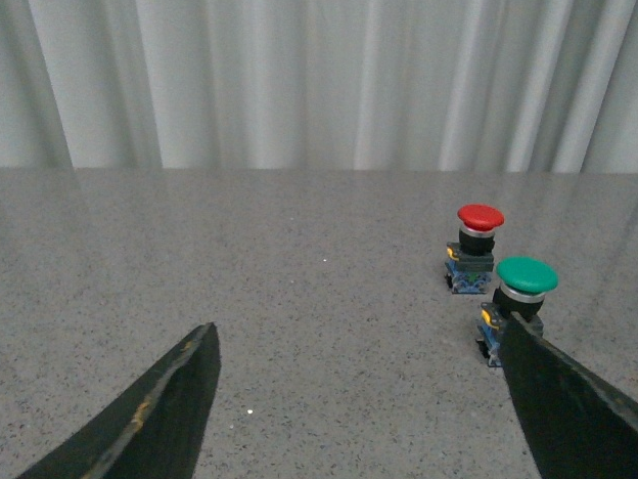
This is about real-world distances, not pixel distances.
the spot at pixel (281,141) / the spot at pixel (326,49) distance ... 15 cm
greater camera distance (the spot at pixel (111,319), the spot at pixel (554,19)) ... the spot at pixel (554,19)
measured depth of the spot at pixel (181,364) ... 8 cm
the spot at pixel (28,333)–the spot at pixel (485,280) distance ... 39 cm
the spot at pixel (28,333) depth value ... 32 cm
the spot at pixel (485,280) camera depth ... 37 cm
